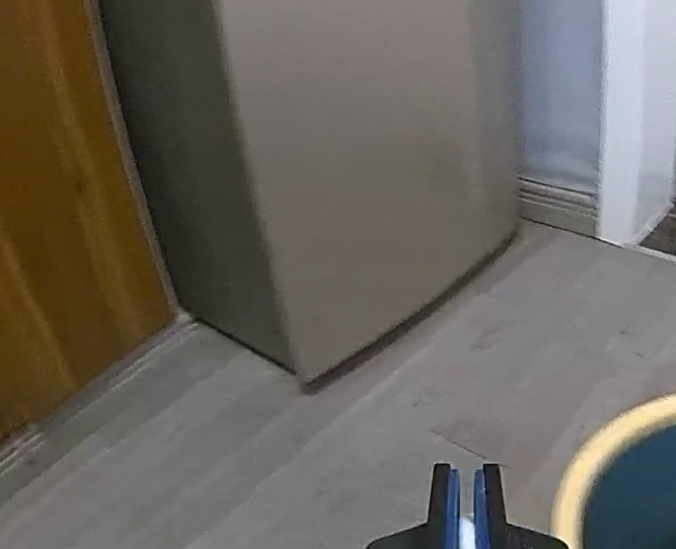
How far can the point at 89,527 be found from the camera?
756mm

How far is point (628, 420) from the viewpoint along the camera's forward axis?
1.337ft

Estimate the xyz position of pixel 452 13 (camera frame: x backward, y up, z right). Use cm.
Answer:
(-88.1, 39.9, 15.7)

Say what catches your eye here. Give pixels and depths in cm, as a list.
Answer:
- satin metal-look fridge (354,80): 78.8 cm
- matt grey wood-look floor (121,546): 72.1 cm

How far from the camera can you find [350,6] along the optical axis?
0.745m

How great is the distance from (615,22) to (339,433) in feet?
2.634

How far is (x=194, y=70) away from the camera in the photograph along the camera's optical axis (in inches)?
28.27

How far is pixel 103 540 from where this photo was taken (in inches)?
28.91

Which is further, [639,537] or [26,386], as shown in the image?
[26,386]

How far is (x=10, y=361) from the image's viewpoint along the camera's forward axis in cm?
80.0

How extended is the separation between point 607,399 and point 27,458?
33.87 inches

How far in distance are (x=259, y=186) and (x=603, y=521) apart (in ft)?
1.734

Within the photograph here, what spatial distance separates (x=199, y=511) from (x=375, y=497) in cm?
23.3

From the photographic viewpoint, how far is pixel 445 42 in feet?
2.906

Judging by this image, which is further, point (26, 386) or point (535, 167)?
point (535, 167)

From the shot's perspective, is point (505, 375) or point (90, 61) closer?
point (90, 61)

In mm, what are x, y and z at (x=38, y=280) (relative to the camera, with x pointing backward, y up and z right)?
(-804, 2, -423)

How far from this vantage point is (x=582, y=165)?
3.668 ft
